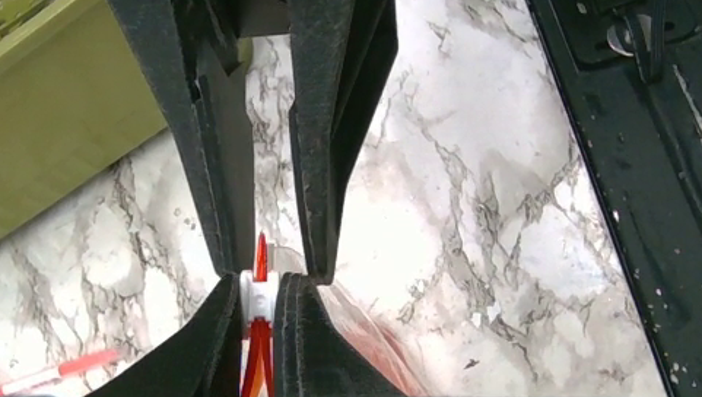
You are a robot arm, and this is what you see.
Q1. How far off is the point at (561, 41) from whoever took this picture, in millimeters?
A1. 425

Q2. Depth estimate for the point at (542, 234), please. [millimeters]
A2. 383

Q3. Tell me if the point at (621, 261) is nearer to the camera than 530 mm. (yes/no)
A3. yes

